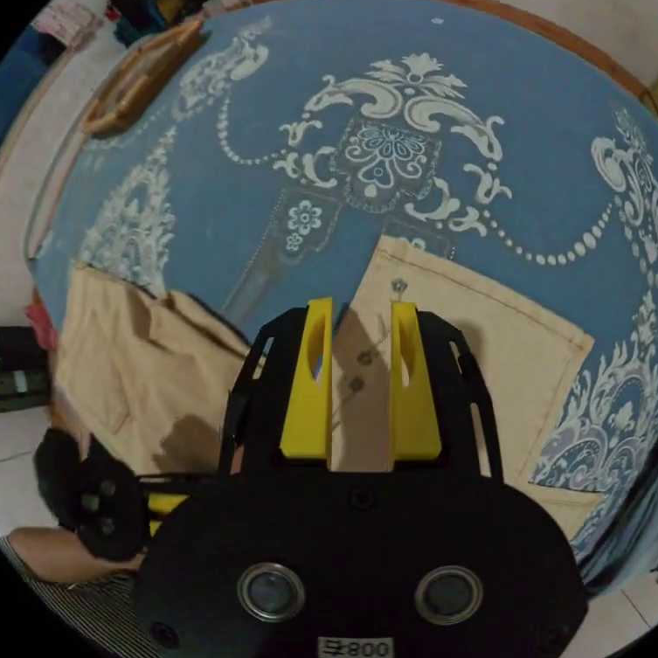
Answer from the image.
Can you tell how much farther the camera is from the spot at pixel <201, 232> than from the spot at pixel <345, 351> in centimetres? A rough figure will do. 5 cm
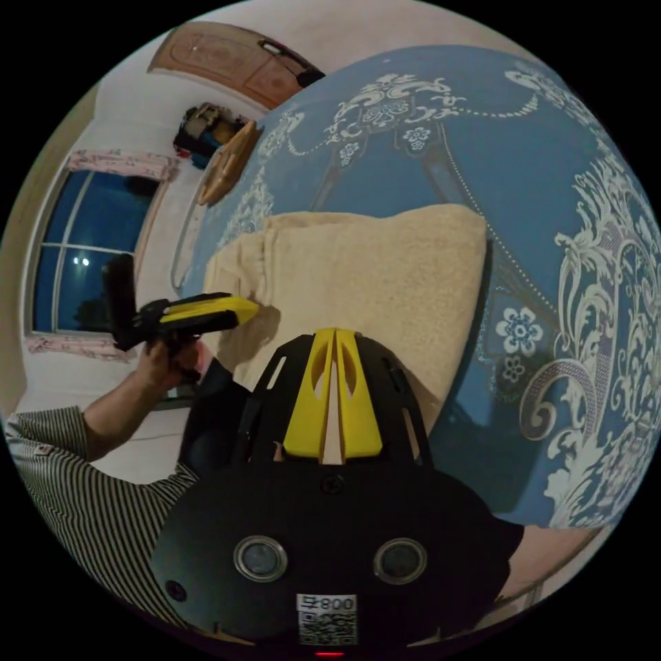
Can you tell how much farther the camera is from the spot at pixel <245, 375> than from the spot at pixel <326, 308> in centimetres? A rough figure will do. 9 cm
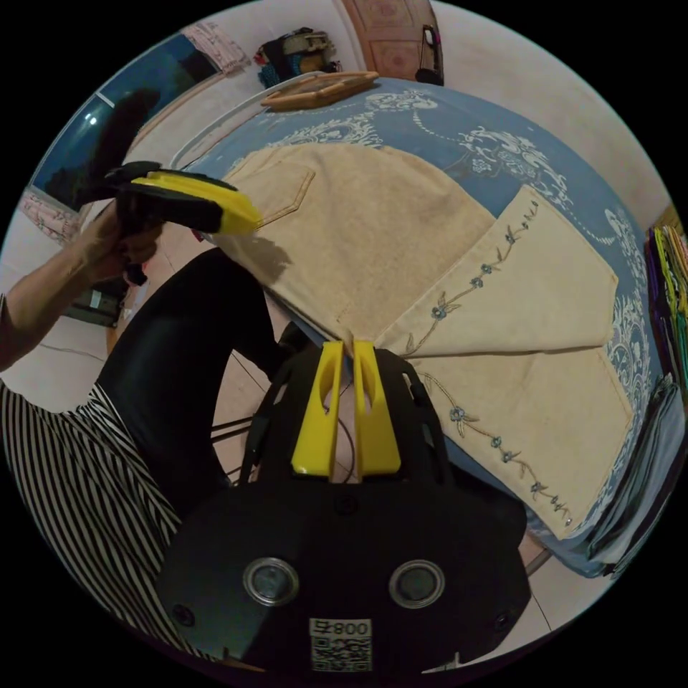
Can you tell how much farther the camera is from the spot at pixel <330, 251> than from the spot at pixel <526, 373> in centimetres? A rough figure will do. 6 cm
